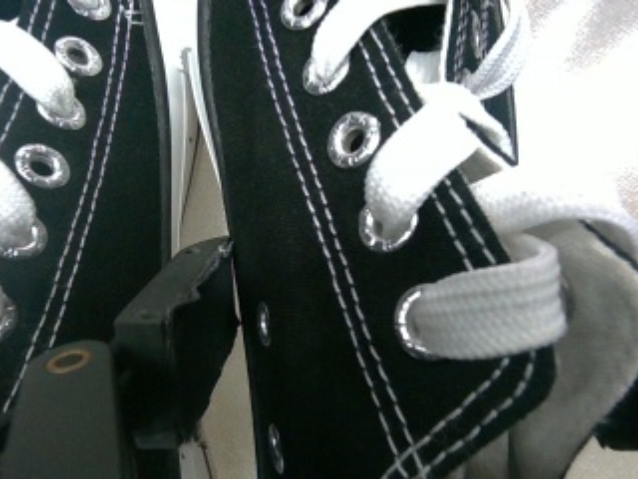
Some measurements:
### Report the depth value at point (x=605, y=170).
~31.2 centimeters

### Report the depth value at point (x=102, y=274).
~10.1 centimeters

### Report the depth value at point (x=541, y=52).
~32.4 centimeters

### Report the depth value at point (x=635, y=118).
~31.1 centimeters

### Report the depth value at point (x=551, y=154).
~31.8 centimeters

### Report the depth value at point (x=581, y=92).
~31.8 centimeters

